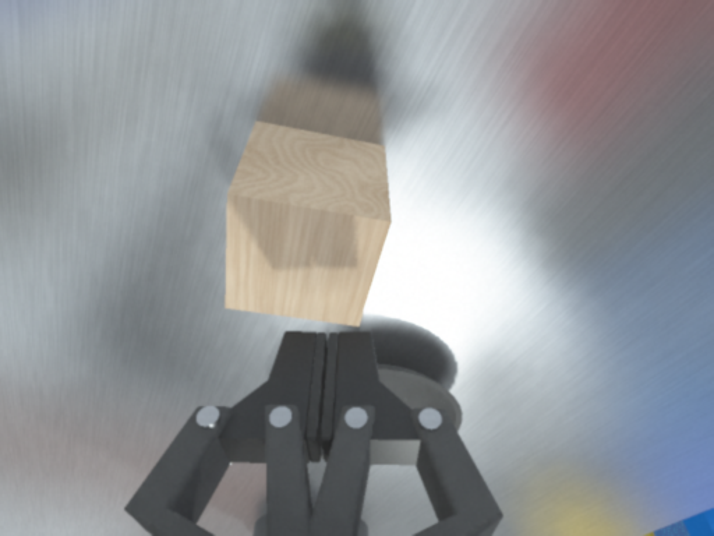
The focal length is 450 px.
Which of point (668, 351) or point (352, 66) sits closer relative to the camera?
point (352, 66)

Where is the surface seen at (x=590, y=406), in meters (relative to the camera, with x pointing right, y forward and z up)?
(0.122, 0.235, -0.072)

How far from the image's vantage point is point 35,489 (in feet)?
1.007

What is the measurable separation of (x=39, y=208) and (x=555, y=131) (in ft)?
0.554

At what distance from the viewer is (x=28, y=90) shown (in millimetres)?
126

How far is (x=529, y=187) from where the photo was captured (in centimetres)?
14.7

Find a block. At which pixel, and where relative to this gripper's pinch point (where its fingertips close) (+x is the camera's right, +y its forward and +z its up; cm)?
(306,225), offset (-0.5, -0.7, 3.0)

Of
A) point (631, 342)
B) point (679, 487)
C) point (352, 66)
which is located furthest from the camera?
point (679, 487)

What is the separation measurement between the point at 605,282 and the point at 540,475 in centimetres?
17.2

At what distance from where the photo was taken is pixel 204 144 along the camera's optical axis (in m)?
0.137

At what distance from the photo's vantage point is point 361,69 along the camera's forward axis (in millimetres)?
122

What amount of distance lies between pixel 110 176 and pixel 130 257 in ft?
0.113

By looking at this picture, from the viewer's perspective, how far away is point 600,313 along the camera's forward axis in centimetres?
18.7

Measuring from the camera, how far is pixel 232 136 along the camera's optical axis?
0.135 meters

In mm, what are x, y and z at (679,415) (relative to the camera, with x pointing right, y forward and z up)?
(172, 241, -78)

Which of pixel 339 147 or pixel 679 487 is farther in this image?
pixel 679 487

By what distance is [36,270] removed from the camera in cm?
17.2

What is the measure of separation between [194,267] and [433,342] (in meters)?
0.105
